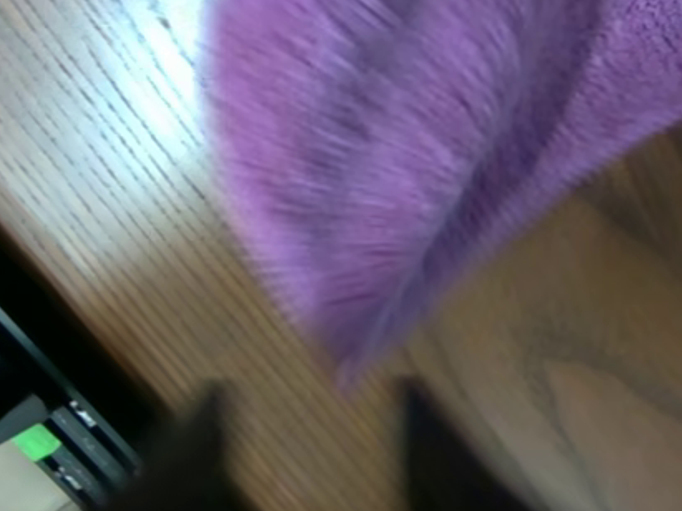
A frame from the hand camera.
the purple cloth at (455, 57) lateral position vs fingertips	Right 40 mm.
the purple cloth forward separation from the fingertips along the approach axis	77 mm.
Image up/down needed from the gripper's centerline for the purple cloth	Up.
